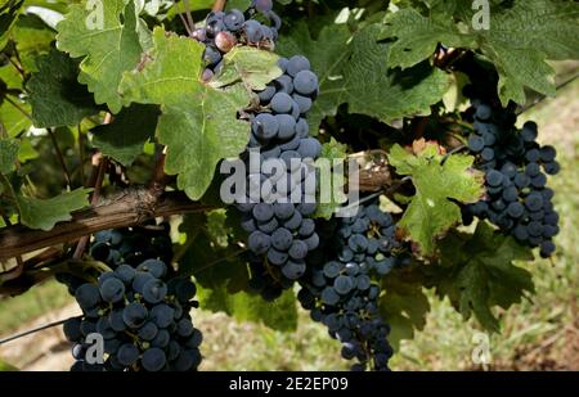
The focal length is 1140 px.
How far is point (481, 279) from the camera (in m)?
0.998
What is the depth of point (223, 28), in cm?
74.5
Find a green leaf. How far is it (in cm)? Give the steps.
Location: (189, 111)
Opposite edges: (155, 30), (212, 176)
Size in the image = √((212 - 155)² + (176 - 30)²) = 157 px
True size ≈ 9.9 cm
Depth = focal length × true size / size in the image = 1140 × 9.9 / 157 = 71.9 cm
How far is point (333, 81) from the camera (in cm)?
87.8
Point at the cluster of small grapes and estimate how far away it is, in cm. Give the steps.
Location: (283, 181)
Opposite edges: (273, 297), (291, 58)
Size in the image = √((291 - 273)² + (297 - 58)²) = 240 px
True size ≈ 16.1 cm
Depth = focal length × true size / size in the image = 1140 × 16.1 / 240 = 76.5 cm
